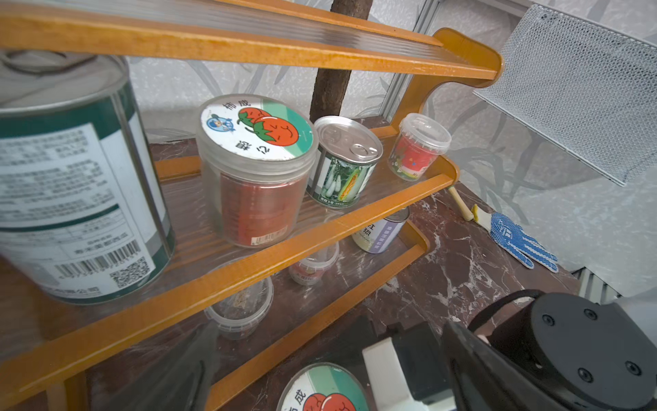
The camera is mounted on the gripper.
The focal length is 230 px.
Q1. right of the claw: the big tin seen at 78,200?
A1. No.

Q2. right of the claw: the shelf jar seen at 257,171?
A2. No.

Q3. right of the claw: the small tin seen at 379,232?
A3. Yes.

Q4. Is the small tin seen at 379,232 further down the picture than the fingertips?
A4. No.

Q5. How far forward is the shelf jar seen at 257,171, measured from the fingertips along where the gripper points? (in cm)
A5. 7.1

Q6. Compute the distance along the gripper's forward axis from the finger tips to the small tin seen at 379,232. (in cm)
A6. 25.0

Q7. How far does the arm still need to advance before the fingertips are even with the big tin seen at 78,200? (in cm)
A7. 2.4

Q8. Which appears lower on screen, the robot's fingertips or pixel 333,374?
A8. Pixel 333,374.

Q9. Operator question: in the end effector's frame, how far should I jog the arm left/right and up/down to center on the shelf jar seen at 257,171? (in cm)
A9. 4.2 to the left / 4.2 up

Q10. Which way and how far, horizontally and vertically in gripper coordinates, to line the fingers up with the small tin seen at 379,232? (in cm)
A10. 8.4 to the right / 11.8 down

